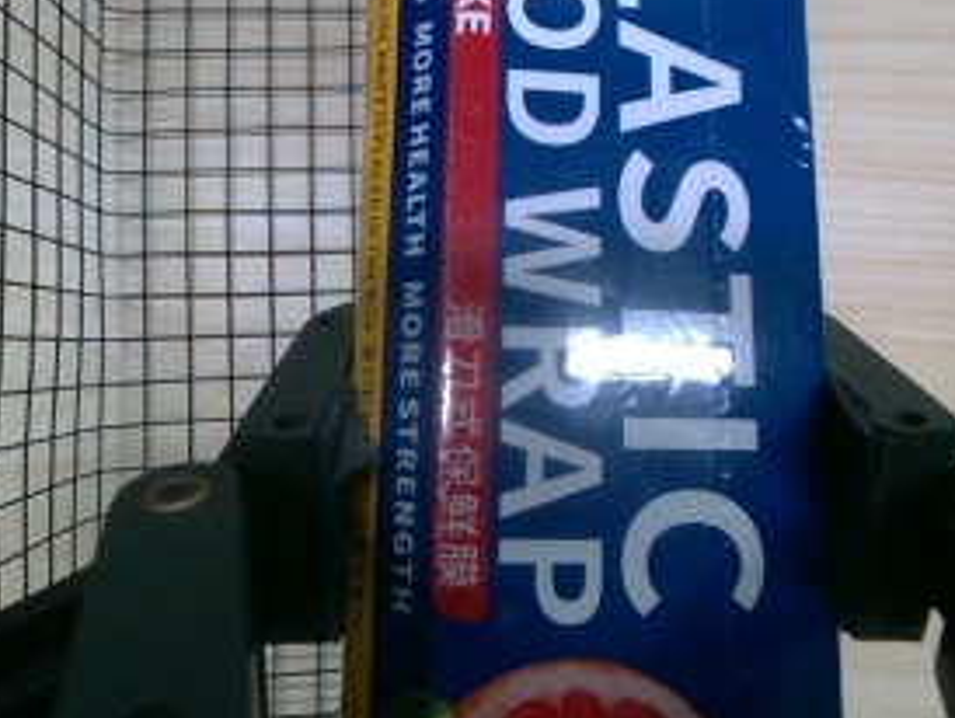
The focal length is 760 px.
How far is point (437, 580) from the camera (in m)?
0.072
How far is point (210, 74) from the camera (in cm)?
24.2
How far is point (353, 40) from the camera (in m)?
0.247
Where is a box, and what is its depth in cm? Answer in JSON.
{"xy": [594, 367], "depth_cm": 7.8}
